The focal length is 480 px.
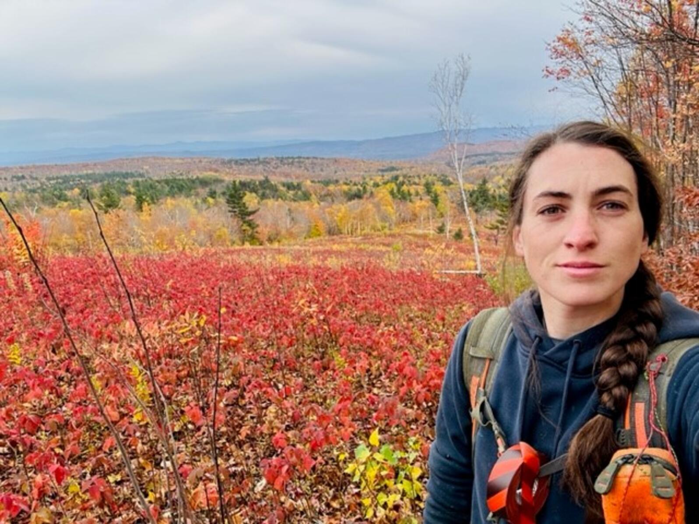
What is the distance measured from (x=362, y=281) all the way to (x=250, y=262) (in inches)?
237

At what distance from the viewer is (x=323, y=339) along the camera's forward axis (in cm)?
690

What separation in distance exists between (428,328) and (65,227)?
49.7m

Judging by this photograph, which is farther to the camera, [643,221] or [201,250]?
[201,250]

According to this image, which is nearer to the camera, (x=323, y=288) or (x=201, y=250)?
(x=323, y=288)

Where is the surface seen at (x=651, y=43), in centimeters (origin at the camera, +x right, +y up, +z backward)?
(360, 261, -567)

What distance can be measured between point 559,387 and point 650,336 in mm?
229

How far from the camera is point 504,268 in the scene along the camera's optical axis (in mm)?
1639

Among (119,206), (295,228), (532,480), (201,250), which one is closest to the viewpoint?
(532,480)

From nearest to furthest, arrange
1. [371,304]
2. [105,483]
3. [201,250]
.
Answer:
[105,483] → [371,304] → [201,250]

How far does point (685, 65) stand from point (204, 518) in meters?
10.7

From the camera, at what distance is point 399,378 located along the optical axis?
4625 millimetres

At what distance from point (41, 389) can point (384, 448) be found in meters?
3.50

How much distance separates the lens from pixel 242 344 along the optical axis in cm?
628

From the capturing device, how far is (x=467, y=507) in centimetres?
142

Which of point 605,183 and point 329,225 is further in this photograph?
point 329,225

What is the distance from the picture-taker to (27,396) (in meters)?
4.02

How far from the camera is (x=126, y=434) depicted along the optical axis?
4.16m

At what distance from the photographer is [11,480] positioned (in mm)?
3527

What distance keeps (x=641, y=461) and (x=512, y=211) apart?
717 millimetres

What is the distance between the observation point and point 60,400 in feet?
16.2

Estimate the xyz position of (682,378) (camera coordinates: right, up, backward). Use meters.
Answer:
(0.63, -0.22, -0.90)

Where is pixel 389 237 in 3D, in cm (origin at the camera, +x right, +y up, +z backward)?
(396, 242, -4728)
